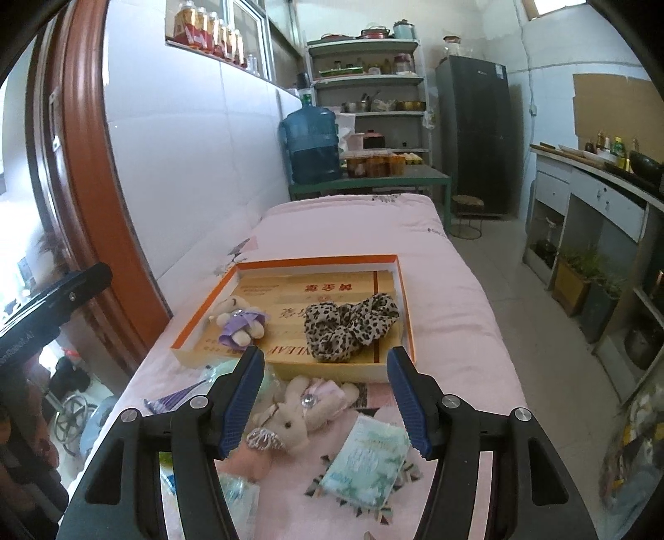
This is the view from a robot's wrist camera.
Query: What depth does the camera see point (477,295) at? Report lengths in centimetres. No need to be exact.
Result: 35 centimetres
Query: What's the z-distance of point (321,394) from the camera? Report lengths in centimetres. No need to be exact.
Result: 22 centimetres
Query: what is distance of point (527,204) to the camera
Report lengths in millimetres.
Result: 1705 millimetres
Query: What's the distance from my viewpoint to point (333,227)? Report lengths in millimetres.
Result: 632 millimetres
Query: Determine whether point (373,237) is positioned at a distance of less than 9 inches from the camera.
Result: nope
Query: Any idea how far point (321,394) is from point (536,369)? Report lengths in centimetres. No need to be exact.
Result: 98 centimetres
